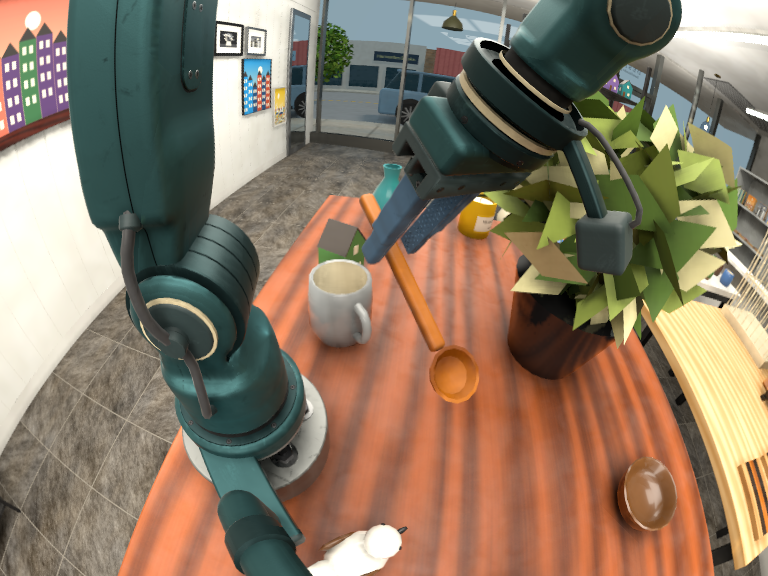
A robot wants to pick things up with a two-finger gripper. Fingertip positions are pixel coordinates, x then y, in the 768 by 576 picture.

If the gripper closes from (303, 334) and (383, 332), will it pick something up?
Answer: No

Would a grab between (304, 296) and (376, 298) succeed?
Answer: Yes

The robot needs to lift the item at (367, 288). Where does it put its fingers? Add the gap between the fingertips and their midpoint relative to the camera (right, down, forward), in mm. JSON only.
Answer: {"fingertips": [[303, 299], [376, 302]], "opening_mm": 90, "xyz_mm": [-54, 15, 383]}

